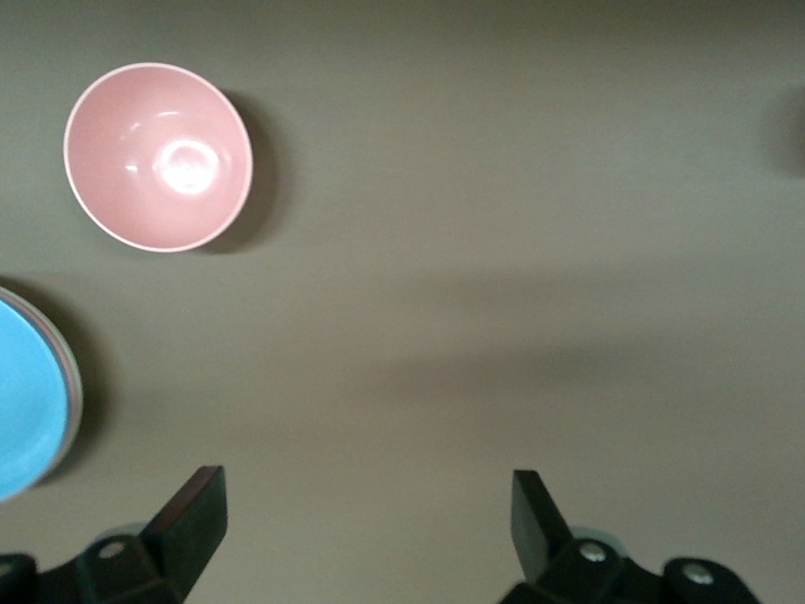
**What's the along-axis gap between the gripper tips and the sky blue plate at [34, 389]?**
It's 9.9 in.

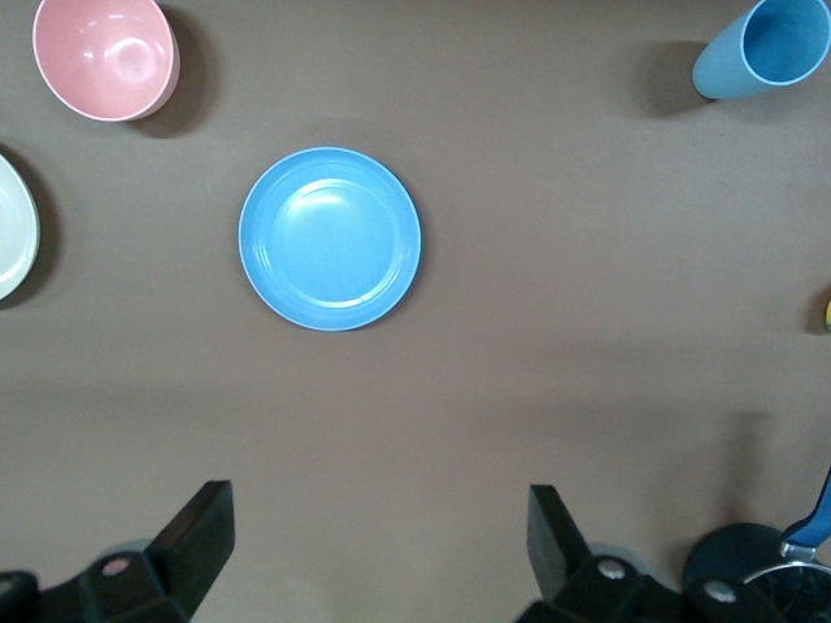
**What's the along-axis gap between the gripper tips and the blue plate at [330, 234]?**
It's 16.2 in.

